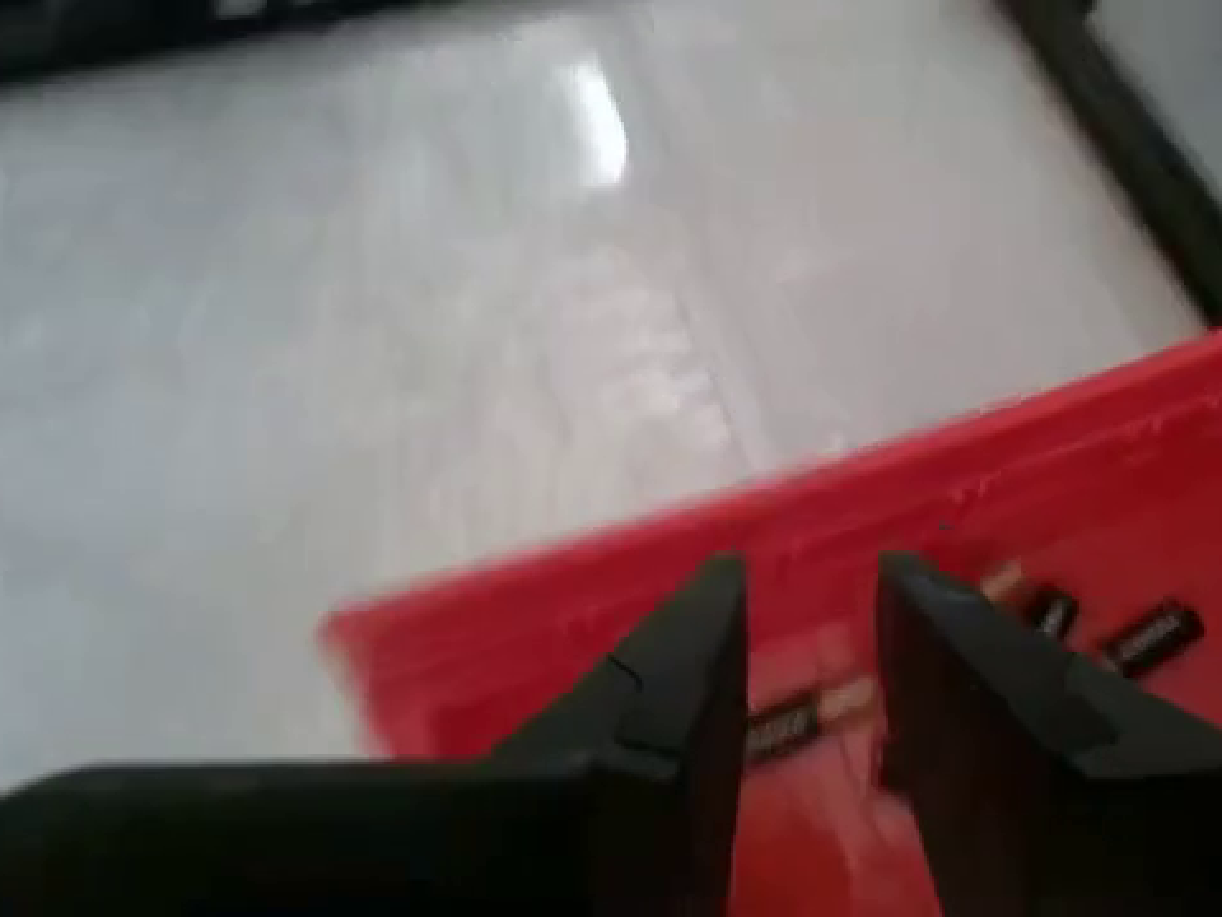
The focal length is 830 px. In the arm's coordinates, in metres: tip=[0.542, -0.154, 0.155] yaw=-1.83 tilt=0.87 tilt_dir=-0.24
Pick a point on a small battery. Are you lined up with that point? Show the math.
Small battery: pixel (1169, 632)
Where the gripper would land if it went straight down: (779, 764)
Offset right in the image: about 0.115 m
Offset up in the image: about 0.035 m
Image right, in the arm's axes = (cos(yaw), sin(yaw)) = (cos(-1.83), sin(-1.83)) = (-0.256, -0.967)
Image up, in the arm's axes = (-sin(yaw), cos(yaw)) = (0.967, -0.256)
Move = offset right * image right + offset up * image up = 0.115 * (-0.256, -0.967) + 0.035 * (0.967, -0.256) = (0.004, -0.120) m
Goal = tip + move = (0.542, -0.154) + (0.004, -0.120) = (0.546, -0.274) m
Distance to move = sqrt(0.004^2 + (-0.120)^2) = 0.120 m
Lined up (within 0.02 m)? 0.120 >= 0.02, so no
